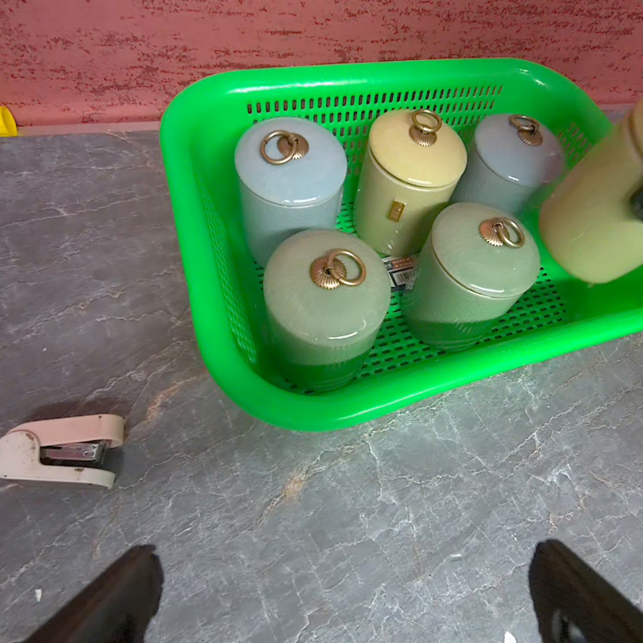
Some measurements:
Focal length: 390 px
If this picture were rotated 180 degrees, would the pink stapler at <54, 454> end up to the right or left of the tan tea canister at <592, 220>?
Right.

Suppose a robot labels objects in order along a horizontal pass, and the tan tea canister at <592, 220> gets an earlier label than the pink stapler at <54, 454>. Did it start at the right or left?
Right.

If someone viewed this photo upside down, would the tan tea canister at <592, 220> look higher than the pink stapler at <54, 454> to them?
No.

